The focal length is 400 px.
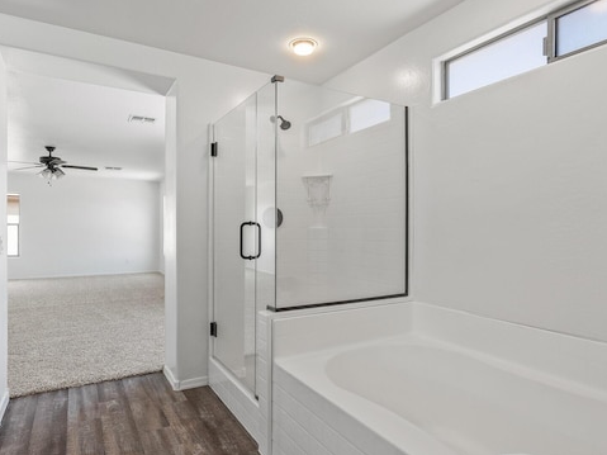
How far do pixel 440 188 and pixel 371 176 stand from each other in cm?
42

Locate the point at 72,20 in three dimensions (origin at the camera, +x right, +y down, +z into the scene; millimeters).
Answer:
(-1461, -1305, 2462)

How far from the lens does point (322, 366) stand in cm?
198

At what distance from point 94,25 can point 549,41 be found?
8.64ft

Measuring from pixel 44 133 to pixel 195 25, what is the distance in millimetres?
3868

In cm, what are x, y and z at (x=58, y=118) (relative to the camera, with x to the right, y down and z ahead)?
(-288, -128, 458)

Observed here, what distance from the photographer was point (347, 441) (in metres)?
1.50

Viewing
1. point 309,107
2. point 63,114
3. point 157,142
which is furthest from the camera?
point 157,142

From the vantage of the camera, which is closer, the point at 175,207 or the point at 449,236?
the point at 449,236

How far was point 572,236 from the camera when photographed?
6.04 ft

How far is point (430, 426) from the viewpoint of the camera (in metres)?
1.98

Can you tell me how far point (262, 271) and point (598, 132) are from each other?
1775mm

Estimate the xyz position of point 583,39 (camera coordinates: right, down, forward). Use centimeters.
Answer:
(126, -85, 187)

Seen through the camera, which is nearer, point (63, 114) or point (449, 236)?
point (449, 236)

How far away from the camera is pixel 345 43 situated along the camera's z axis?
2.83m

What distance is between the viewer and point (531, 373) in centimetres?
194

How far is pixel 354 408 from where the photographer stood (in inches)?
60.0

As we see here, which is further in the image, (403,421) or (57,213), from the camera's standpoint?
(57,213)

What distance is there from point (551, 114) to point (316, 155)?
47.7 inches

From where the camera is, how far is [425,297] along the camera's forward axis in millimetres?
2554

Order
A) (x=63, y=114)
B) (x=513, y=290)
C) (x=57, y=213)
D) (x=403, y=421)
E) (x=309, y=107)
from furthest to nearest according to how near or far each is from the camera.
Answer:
1. (x=57, y=213)
2. (x=63, y=114)
3. (x=309, y=107)
4. (x=513, y=290)
5. (x=403, y=421)

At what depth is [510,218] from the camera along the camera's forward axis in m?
2.08

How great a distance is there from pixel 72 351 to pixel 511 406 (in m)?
3.50
